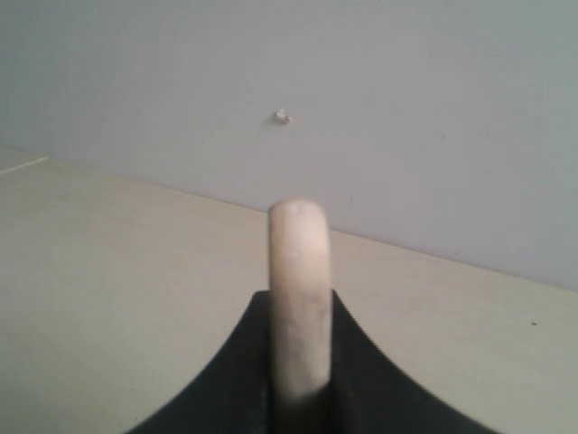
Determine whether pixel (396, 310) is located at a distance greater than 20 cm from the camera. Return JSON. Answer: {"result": true}
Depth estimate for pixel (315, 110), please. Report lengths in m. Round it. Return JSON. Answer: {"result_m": 0.47}
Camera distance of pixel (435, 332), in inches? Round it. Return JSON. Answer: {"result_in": 14}
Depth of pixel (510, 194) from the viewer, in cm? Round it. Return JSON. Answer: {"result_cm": 39}
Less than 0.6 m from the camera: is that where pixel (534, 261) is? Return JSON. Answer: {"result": true}
